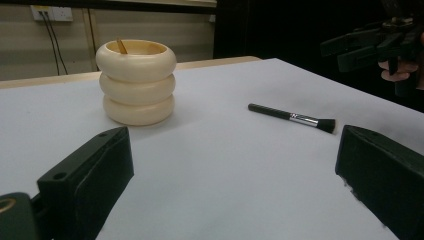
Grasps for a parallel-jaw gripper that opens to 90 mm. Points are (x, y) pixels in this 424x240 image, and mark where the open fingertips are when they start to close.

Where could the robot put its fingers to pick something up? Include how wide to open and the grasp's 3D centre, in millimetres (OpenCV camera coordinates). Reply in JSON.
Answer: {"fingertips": [[271, 121], [278, 108]], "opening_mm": 57, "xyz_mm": [110, -9, 378]}

